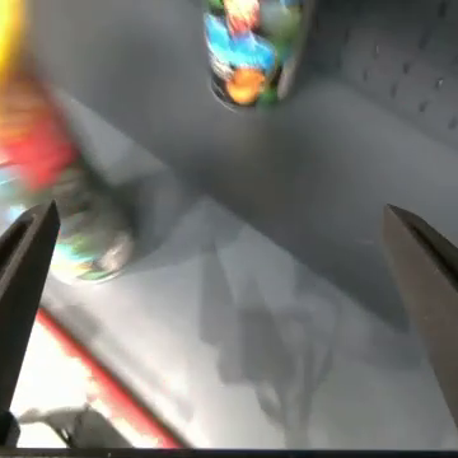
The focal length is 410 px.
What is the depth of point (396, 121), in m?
0.35
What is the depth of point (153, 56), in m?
0.41
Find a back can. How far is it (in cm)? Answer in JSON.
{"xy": [257, 51], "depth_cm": 30.0}
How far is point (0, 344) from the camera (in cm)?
8.3
